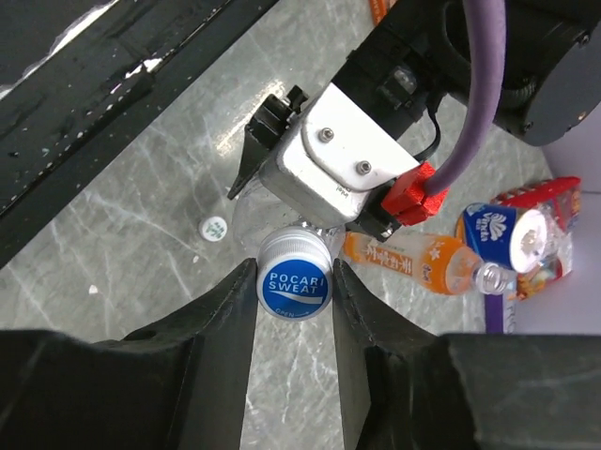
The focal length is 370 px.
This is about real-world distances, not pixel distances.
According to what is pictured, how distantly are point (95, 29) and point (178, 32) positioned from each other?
78 millimetres

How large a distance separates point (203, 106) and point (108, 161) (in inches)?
4.48

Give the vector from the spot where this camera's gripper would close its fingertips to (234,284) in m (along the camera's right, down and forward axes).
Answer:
(-0.017, 0.000, -0.037)

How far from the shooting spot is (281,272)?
0.439 ft

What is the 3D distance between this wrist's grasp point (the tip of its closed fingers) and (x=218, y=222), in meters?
0.29

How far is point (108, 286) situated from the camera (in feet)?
1.25

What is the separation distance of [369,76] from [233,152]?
250mm

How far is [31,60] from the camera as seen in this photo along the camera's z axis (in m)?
0.32

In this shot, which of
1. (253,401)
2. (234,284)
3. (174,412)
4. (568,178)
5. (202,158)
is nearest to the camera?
(174,412)

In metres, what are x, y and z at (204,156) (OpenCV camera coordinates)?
(-0.115, -0.074, 0.410)

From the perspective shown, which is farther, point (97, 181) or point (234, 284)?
point (97, 181)

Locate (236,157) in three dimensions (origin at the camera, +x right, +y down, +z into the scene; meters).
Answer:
(-0.083, -0.077, 0.429)

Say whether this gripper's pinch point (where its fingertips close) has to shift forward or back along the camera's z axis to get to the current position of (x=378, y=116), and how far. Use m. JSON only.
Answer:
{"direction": "forward", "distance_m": 0.064}

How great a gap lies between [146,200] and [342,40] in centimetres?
31.6

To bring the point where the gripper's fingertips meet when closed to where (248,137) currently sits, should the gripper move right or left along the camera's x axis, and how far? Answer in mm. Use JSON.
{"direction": "left", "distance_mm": 27}

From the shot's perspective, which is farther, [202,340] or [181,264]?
[181,264]

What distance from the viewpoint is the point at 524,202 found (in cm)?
66.4

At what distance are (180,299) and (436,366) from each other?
0.42 m

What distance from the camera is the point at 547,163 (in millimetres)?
810

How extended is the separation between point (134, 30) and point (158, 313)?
0.29 meters

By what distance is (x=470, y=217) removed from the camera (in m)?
0.63

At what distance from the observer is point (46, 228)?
34.7 centimetres

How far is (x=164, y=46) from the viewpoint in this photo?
14.77 inches

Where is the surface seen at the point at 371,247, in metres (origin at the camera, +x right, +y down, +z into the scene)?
(0.080, 0.032, 0.466)

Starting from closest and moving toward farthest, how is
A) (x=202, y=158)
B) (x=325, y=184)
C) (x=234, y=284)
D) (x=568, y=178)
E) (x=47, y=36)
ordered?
(x=234, y=284) < (x=325, y=184) < (x=47, y=36) < (x=202, y=158) < (x=568, y=178)

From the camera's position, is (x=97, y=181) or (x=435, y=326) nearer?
(x=97, y=181)

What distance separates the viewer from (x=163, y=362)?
0.06m
